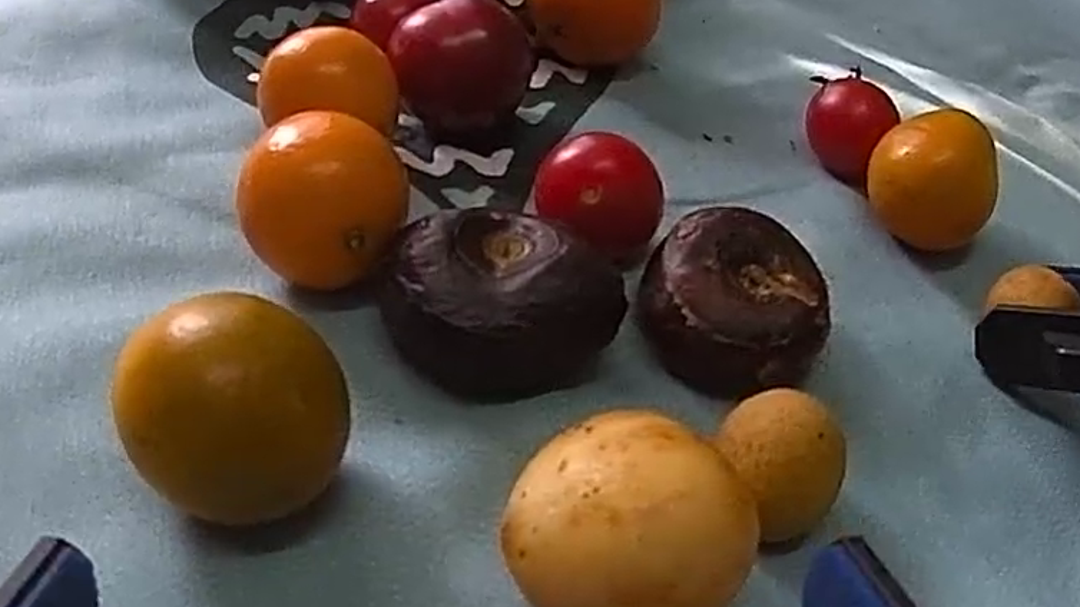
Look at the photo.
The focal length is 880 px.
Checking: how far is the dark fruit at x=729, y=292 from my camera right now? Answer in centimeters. The dark fruit at x=729, y=292 sits about 17.3 cm away.
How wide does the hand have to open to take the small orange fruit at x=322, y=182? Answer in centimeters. My estimate is 3.4 cm.
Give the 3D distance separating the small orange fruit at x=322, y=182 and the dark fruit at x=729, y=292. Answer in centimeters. roughly 8.5 cm
